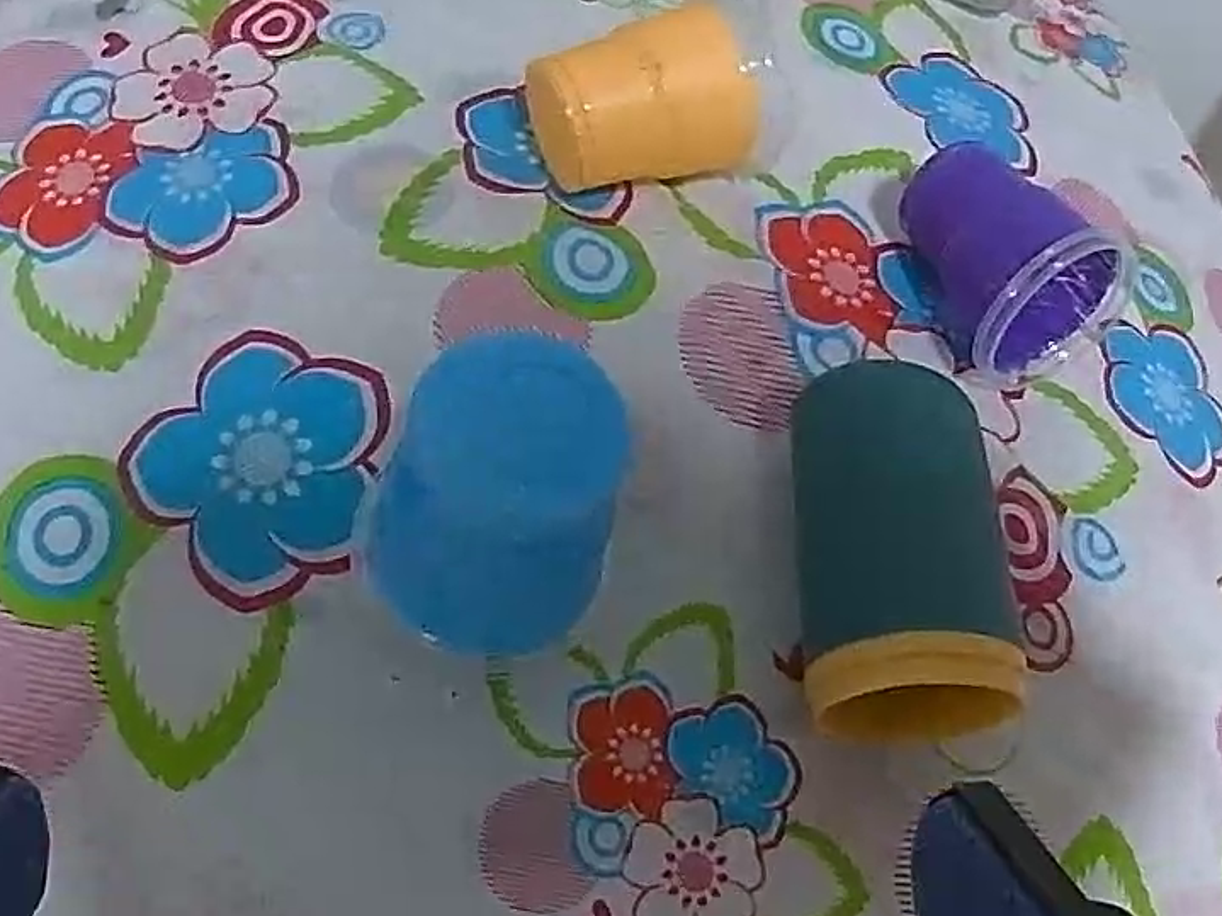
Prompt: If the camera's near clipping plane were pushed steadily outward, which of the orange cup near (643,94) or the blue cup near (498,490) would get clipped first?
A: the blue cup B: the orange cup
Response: A

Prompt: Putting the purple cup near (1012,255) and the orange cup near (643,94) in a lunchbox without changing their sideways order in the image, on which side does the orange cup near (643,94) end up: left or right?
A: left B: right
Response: A

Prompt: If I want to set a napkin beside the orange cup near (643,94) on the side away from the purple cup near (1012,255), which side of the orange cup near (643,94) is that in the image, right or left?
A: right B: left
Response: B

